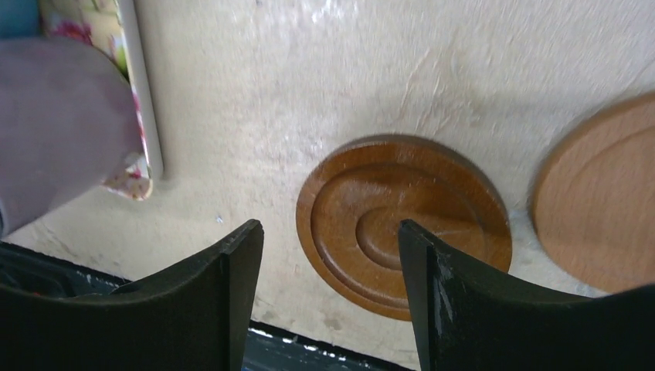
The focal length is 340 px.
Input: Is the tool center point of the end effector to the right of the light tan round wooden coaster at (594, 192)? Yes or no?
Output: No.
Input: In the photo, does the light tan round wooden coaster at (594, 192) lie right or left of the reddish-brown ringed wooden coaster at (391, 178)?
Output: Right.
Input: moving the gripper 9 mm forward: do the fingertips end up past the reddish-brown ringed wooden coaster at (391, 178)? Yes or no?
Output: No.
